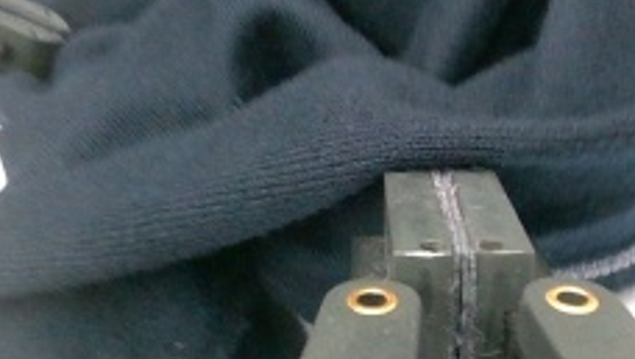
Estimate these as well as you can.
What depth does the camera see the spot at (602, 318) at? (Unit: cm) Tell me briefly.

Around 6.5 centimetres.

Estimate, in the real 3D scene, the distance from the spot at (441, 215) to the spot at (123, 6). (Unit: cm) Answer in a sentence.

It's about 22.6 centimetres.

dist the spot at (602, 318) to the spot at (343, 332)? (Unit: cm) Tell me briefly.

roughly 2.9 centimetres

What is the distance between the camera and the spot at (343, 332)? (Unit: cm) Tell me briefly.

Close to 6.6 centimetres.

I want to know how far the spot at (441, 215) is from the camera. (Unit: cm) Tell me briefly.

Depth: 8.9 centimetres.

